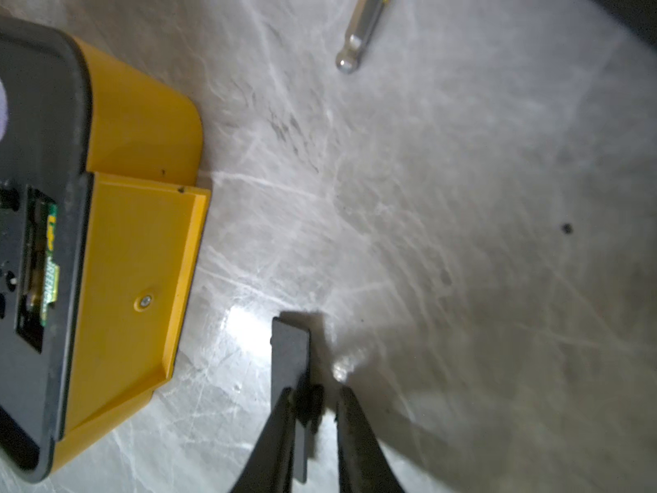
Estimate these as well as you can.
<question>how far away is the surface at (x=405, y=232) from the surface at (x=166, y=464)
Measure in cm. Tell me briefly.</question>
<answer>The distance from the surface at (x=166, y=464) to the surface at (x=405, y=232) is 15.5 centimeters.</answer>
<question>Range to the surface at (x=599, y=20)? Measure in cm. Tell me briefly.</question>
<answer>In camera coordinates, the surface at (x=599, y=20) has a depth of 6.8 centimeters.</answer>
<question>How far is the surface at (x=233, y=256) away from the surface at (x=147, y=268)? Measure in cm. Tell me briefly.</question>
<answer>Going straight from the surface at (x=233, y=256) to the surface at (x=147, y=268) covers 3.0 centimeters.</answer>
<question>How far away from the viewer does the surface at (x=405, y=232) sit? Measure in cm. Tell me briefly.</question>
<answer>The depth of the surface at (x=405, y=232) is 8.7 centimeters.</answer>
